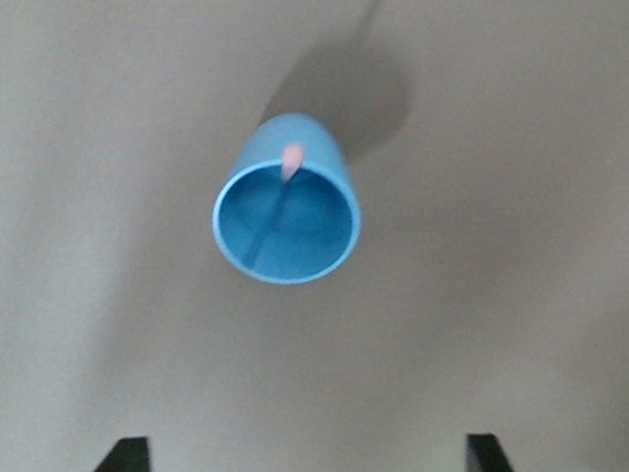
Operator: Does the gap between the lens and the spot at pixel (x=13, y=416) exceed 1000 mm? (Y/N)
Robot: N
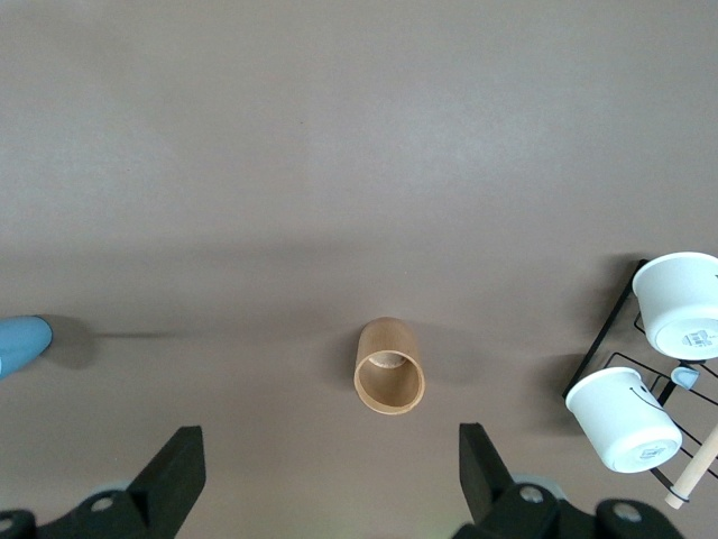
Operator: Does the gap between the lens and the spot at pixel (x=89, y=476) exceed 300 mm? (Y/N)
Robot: Y
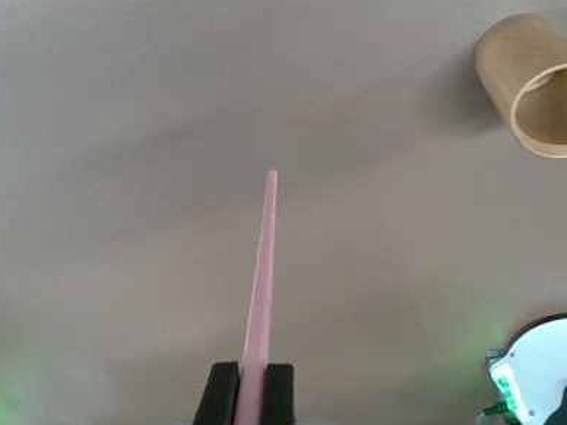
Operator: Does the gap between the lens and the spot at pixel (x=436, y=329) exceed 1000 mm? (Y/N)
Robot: N
